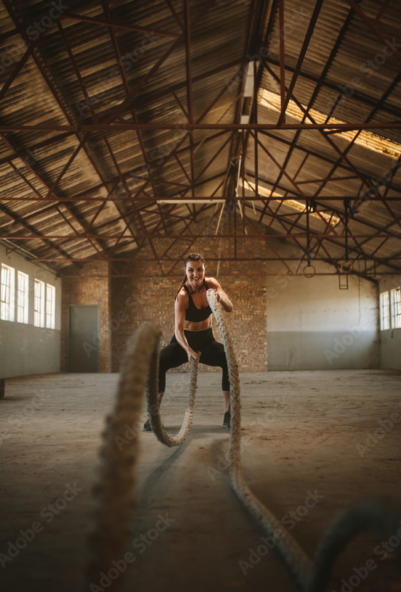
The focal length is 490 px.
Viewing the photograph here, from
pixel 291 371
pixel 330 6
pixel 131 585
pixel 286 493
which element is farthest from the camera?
pixel 291 371

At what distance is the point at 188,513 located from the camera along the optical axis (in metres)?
2.21

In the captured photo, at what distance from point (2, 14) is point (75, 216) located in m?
8.24

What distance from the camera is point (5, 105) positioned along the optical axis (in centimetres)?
844

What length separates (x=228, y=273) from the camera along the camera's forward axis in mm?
19533

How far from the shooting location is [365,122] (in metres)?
10.8

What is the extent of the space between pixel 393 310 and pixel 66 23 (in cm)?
1666

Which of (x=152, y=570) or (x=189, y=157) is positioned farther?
(x=189, y=157)

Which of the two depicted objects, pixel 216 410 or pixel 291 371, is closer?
pixel 216 410

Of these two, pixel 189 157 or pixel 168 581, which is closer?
pixel 168 581

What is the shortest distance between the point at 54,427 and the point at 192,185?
8.97 meters

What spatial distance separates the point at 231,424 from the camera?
10.5ft

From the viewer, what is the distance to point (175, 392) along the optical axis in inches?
377

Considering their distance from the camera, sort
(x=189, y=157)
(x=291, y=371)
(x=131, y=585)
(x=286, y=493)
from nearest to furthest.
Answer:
(x=131, y=585)
(x=286, y=493)
(x=189, y=157)
(x=291, y=371)

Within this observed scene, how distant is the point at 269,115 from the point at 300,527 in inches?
496

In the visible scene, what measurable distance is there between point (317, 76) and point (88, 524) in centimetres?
1013

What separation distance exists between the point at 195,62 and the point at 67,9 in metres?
3.46

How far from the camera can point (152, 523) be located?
207cm

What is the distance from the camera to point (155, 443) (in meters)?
3.92

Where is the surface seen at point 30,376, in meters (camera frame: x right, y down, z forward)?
(-5.56, 2.63, 15.73)

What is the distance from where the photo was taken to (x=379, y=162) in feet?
39.3

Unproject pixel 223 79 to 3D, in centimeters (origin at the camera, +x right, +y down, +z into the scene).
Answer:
(51, -487, 1117)

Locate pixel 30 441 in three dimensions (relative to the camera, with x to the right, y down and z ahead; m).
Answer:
(-1.45, 1.24, 4.06)
